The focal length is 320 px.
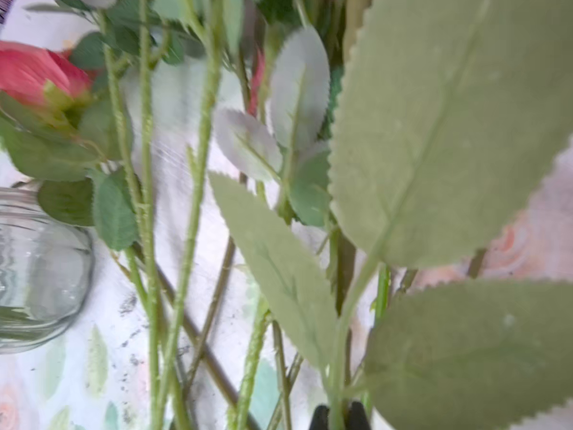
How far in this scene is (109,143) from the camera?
255mm

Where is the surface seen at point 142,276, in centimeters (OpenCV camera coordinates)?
(-9.2, 3.8, 22.7)

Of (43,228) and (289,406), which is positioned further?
(43,228)

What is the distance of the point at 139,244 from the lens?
23.2 cm

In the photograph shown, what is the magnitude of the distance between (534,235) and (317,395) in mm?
115

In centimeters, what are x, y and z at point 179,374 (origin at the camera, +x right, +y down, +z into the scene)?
(-6.0, 8.7, 19.5)

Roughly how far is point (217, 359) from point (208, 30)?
5.96 inches

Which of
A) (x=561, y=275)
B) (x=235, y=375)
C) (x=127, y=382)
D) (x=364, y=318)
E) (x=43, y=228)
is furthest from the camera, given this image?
(x=43, y=228)

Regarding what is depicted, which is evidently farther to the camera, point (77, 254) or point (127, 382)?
point (77, 254)

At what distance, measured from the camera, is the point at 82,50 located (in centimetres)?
28.4

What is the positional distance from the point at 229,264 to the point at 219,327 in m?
0.034

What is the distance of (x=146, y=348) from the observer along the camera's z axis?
21.5 centimetres

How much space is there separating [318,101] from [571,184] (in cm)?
10.5

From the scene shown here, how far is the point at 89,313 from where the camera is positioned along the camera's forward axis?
0.253m

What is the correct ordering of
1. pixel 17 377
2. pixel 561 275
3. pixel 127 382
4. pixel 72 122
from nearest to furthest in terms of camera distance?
pixel 561 275 < pixel 127 382 < pixel 72 122 < pixel 17 377

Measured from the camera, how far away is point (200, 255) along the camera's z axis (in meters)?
0.205

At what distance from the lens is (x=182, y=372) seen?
19.4 cm

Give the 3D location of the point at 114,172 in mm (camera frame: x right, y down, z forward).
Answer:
(-113, -25, 239)

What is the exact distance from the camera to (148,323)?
0.219m

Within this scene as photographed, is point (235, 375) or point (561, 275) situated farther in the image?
point (235, 375)

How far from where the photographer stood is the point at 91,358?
244mm

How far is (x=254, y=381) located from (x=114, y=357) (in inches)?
4.51
